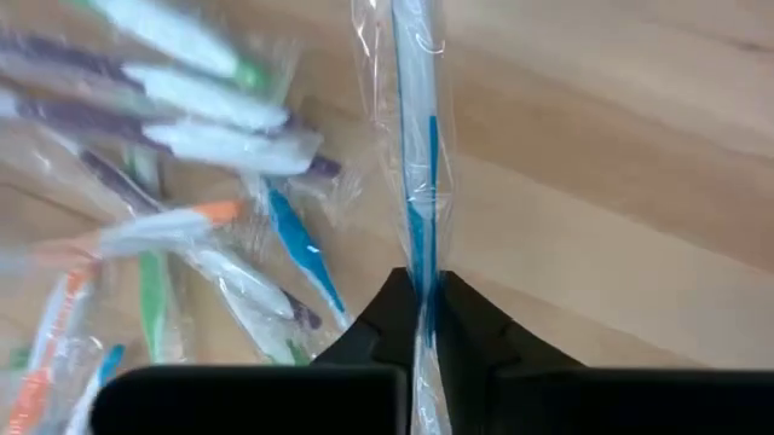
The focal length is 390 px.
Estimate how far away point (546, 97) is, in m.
0.14
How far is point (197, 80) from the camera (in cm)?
14.0
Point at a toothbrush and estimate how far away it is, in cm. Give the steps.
Location: (44, 62)
Edge pixels: (137, 108), (148, 64)
Size in the image = √((148 − 137)² + (108 − 64)²) = 45 px
True size ≈ 1.8 cm
Depth = focal length × true size / size in the image = 390 × 1.8 / 45 = 15.6 cm
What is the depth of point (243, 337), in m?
0.18
